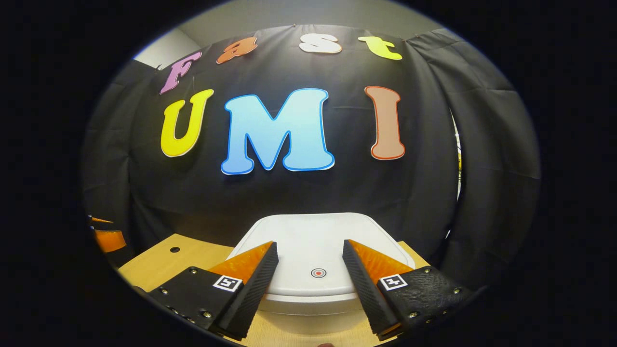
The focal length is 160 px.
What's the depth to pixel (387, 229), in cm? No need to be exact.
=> 51 cm
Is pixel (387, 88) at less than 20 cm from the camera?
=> No
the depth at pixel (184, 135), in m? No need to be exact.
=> 0.42 m
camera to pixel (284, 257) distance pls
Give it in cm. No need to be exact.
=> 14 cm
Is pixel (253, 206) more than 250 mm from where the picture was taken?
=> Yes
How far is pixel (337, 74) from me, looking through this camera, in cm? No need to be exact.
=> 41 cm
